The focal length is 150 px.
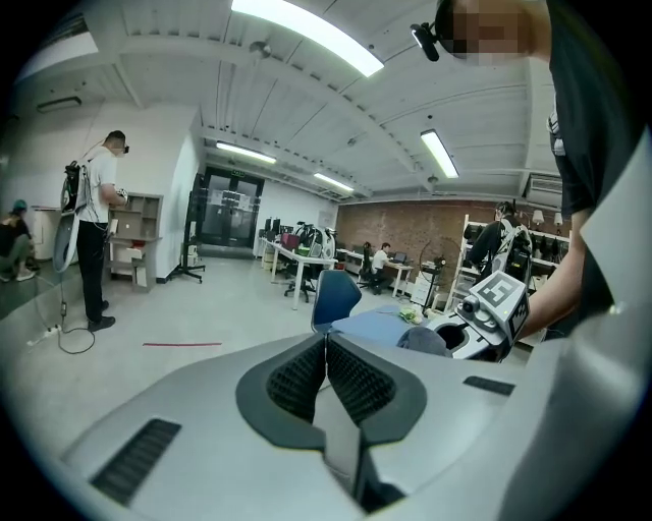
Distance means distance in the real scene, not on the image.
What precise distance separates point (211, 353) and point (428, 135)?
10.624 feet

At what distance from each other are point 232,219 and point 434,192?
590.8 centimetres

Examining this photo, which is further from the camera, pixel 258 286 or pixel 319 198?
pixel 319 198

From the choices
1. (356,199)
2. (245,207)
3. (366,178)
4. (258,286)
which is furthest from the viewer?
(356,199)

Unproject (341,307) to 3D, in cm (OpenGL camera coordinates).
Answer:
(13.3, -39.3, -118.0)

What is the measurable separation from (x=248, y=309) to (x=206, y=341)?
749mm

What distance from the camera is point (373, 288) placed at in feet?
12.26

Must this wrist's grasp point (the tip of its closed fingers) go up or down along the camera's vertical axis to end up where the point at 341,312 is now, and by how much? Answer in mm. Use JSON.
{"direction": "down", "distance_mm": 386}

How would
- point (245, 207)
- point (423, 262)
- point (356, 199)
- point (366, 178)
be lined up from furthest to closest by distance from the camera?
point (356, 199) > point (245, 207) > point (366, 178) > point (423, 262)

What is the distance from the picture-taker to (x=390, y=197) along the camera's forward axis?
14.304 feet

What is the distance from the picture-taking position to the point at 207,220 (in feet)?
13.30

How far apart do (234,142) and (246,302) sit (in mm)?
3171

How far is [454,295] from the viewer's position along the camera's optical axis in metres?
2.42

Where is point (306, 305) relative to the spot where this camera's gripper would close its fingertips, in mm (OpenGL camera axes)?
(-300, -689, -2221)

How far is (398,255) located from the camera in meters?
3.80

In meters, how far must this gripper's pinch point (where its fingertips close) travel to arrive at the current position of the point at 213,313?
2.04

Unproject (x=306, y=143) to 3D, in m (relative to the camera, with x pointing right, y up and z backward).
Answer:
(-0.399, 2.435, -2.834)

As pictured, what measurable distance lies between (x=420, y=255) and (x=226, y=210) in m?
5.79

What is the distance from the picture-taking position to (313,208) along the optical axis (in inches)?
222.49

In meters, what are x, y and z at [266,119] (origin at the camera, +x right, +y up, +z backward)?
(-1.028, 2.445, -2.073)

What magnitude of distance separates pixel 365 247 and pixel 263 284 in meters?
2.47

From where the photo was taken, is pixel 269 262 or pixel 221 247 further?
pixel 221 247

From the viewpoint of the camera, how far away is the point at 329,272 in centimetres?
114.6

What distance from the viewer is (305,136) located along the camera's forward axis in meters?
2.58

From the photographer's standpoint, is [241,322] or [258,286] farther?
[258,286]

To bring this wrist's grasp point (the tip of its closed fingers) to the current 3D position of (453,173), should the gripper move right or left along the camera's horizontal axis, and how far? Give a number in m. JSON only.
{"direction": "right", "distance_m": 2.150}

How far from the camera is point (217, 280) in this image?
2.52 m
